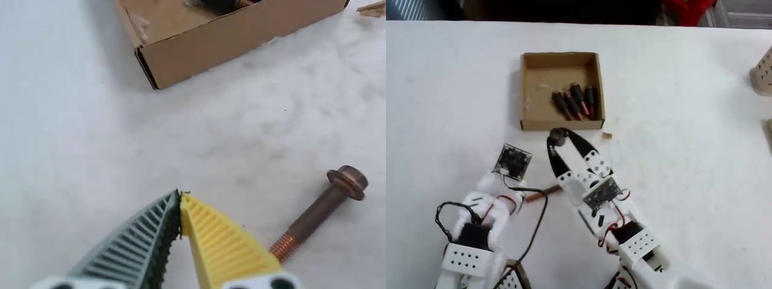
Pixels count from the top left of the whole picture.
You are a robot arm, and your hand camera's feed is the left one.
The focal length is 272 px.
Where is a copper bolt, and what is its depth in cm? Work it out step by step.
Location: (319, 209)
Opposite edges: (277, 239), (361, 172)
Size in pixels = sqrt((361 - 277)**2 + (239 - 172)**2) = 107 px
Physical size ~ 5.8 cm
Depth = focal length * physical size / size in pixels = 272 * 5.8 / 107 = 14.7 cm
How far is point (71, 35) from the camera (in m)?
0.255
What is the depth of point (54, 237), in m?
0.178
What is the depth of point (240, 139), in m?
0.183
